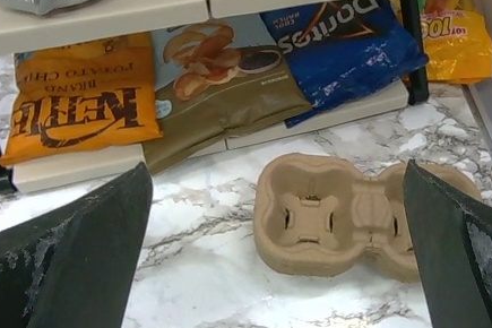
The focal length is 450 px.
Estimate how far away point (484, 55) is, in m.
0.557
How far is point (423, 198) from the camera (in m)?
0.128
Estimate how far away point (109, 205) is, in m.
0.117
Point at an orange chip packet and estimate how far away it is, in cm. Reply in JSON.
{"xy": [85, 98], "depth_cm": 48.5}
